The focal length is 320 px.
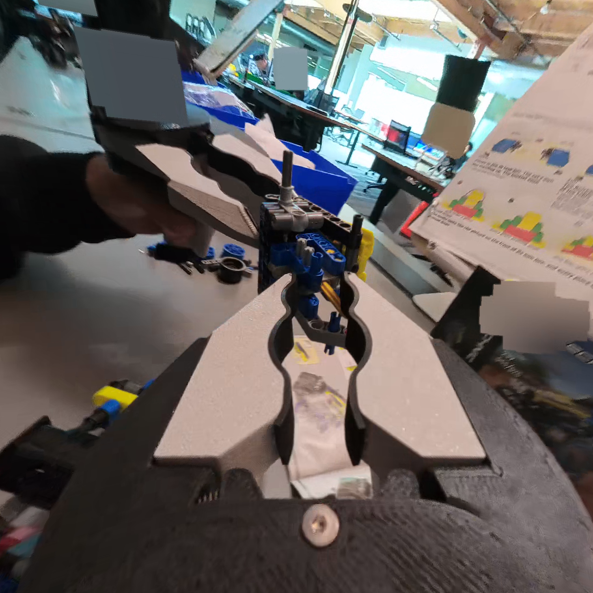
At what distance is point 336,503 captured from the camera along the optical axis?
0.052 meters

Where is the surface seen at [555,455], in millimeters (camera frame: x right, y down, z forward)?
(236, 144, 266)

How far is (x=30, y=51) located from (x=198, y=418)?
5.362 ft

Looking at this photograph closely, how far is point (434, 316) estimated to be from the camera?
50.2 cm

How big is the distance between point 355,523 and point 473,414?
3.7 cm

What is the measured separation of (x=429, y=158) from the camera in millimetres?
2434

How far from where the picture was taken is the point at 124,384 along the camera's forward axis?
0.603 feet

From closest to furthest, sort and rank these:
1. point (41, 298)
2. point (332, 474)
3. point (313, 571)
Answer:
point (313, 571) < point (332, 474) < point (41, 298)

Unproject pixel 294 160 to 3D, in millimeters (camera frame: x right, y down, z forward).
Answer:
(1, -296, 700)

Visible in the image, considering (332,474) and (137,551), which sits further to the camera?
(332,474)

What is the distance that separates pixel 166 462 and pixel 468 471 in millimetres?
59

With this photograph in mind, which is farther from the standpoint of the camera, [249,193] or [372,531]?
[249,193]

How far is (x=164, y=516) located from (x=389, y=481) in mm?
39

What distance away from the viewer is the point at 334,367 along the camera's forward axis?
0.331 metres

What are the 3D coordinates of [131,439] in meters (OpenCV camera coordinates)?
(-0.034, 0.030, 0.068)

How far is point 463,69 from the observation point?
5.491 ft

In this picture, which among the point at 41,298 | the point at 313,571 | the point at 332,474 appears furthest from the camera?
the point at 41,298

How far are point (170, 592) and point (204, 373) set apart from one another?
0.148 feet

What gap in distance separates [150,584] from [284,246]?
12.7 centimetres

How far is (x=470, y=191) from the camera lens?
46.6 cm

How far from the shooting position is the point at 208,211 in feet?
0.609

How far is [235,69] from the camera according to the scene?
14.435 feet

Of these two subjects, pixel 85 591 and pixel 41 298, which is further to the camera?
pixel 41 298
